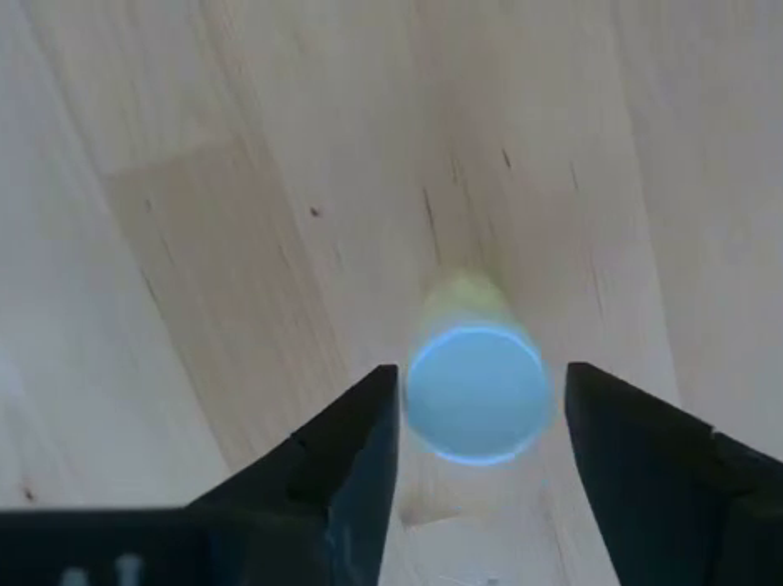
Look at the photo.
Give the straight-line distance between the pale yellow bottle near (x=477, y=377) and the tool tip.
Looks like 1.0 centimetres.
